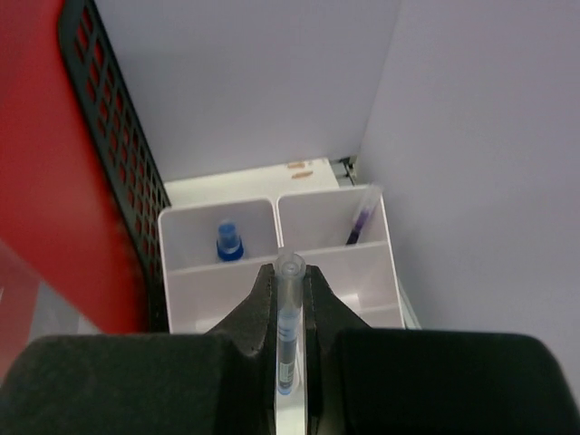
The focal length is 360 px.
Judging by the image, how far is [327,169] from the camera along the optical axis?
51.2cm

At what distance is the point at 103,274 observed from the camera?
0.706 feet

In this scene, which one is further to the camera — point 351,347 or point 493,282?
point 493,282

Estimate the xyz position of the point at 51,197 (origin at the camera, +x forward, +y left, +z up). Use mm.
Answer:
(164, 113, 11)

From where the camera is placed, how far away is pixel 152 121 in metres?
0.40

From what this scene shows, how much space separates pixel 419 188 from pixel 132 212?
0.957 feet

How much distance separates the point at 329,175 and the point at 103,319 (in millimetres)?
362

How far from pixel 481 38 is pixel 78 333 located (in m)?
0.33

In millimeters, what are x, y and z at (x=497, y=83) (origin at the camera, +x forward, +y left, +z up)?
(266, -154, 103)

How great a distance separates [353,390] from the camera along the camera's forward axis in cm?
3.2

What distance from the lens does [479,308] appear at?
1.083ft

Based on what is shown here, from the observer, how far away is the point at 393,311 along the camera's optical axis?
12.10 inches

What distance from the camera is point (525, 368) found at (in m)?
0.03

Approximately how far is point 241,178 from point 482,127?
12.03 inches

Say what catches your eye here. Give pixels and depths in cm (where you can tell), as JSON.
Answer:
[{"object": "clear pen", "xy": [289, 317]}, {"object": "purple pen", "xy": [361, 224], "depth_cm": 34.2}, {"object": "clear compartment box", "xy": [276, 227]}]

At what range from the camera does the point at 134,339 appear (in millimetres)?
34

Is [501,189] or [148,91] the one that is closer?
[501,189]
